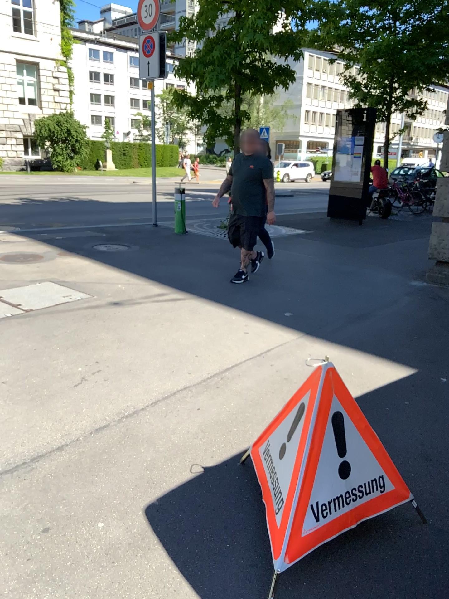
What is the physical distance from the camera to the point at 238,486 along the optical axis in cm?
216

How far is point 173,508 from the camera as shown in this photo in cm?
204

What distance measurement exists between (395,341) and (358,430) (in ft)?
7.78

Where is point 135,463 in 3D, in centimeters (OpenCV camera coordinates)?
(-41, 76, 230)

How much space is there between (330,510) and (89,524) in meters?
0.91

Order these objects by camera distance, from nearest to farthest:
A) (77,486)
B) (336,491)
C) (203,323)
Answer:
(336,491), (77,486), (203,323)

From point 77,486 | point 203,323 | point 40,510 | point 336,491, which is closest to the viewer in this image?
point 336,491

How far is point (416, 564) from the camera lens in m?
1.80

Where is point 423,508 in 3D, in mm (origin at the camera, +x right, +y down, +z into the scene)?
(839, 890, 2125)

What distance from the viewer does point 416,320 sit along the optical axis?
4590 mm

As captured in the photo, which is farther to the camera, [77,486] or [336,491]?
[77,486]

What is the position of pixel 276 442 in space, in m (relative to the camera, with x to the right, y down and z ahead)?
(0.19, 0.55, 1.90)

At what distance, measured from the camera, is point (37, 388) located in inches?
116

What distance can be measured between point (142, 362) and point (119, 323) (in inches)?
32.8

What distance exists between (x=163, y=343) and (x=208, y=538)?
1.93m

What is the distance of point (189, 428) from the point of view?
2607 mm

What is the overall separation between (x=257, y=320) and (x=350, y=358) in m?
0.97

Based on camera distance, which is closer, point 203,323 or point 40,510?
point 40,510

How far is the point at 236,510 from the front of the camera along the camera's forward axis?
2033mm

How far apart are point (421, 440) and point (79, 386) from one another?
1937mm

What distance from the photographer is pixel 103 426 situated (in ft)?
8.46

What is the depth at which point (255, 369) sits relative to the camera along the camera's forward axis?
336 centimetres
